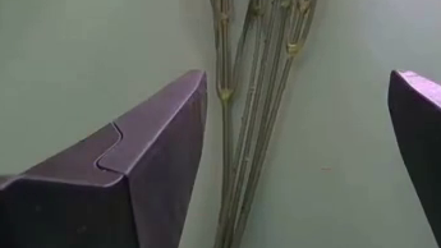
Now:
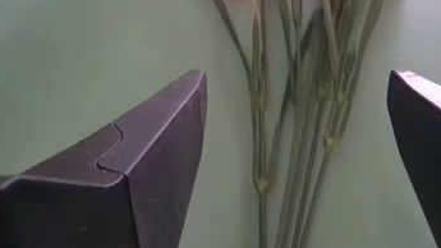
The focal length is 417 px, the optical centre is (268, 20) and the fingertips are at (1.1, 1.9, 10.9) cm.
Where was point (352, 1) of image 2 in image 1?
out of view
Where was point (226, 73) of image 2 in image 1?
[191, 0]
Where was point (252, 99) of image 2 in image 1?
[215, 16]
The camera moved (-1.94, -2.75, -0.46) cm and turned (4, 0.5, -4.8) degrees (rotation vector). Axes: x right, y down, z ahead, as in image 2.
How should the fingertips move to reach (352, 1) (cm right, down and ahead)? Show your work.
In image 1: out of view, so can't triangulate
Depth by eye ~ 22.6 cm
Right of the camera = (x - centre x) * depth / focal length = (352 - 268) * 22.6 / 417 = 4.6 cm
Down from the camera = (y - centre y) * depth / focal length = (1 - 20) * 22.6 / 417 = -1.0 cm
From the fingertips = (right, down, depth) - fingertips = (4.6, -1.0, 22.6) - (1.1, 1.9, 10.9) = (3.5, -2.9, 11.7) cm
Would closing now pinch that exact spot? no
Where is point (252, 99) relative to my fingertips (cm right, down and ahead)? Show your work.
In image 1: (215, 16)
Lens distortion: small
With the camera's turn undone = (215, 16) rotated by (-4, -0.5, 4.8) degrees = (211, 41)
Parallax in y = 41 - 99 = -58 px
Pixels from centre = 41 - 20 = 21 px
Depth = (focal length * move down - pixels from centre * move ahead) / parallax = (417 * (-2.75) - 21 * (-0.46)) / (-58) = (-1146.75 - (-9.66)) / (-58) = -1137.09 / (-58) = 19.6 cm
Right of the camera = (x - centre x) * depth / focal length = (252 - 268) * 19.6 / 417 = -0.8 cm
Down from the camera = (y - centre y) * depth / focal length = (99 - 20) * 19.6 / 417 = 3.7 cm
From the fingertips = (right, down, depth) - fingertips = (-0.8, 3.7, 19.6) - (1.1, 1.9, 10.9) = (-1.9, 1.8, 8.7) cm
Would closing now pinch that exact spot? no
